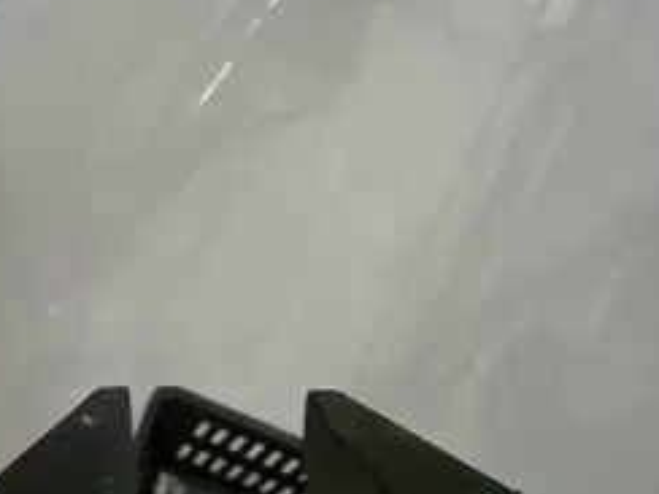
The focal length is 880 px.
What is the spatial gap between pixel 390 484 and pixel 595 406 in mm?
348

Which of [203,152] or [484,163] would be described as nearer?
[203,152]

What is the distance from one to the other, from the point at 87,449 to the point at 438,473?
0.033 metres

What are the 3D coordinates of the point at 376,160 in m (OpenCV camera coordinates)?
(0.019, -0.040, 0.421)

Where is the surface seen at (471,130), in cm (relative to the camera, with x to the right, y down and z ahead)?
(6.5, -5.5, 44.5)

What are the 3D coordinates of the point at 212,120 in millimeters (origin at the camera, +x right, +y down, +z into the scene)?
(-55, -58, 401)

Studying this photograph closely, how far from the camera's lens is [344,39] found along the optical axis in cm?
44.3

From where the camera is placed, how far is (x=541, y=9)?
49.1 cm

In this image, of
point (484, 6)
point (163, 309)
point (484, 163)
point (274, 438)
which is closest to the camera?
point (274, 438)

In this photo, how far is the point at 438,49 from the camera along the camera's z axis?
45.9cm

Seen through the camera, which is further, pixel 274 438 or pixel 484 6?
pixel 484 6

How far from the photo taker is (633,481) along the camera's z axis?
400 mm

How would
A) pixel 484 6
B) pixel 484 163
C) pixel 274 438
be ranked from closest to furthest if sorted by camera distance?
pixel 274 438, pixel 484 163, pixel 484 6

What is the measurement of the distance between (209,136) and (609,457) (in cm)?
22.1

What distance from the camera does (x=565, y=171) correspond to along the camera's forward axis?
0.454m

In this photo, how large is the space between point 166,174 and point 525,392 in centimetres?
18.2

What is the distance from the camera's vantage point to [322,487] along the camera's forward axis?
0.096 meters

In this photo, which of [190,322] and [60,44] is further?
[60,44]

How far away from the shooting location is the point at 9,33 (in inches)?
15.09

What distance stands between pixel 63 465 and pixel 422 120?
1.231ft

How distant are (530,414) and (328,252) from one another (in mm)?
110

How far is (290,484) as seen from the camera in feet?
1.059

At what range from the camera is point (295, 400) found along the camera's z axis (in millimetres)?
363
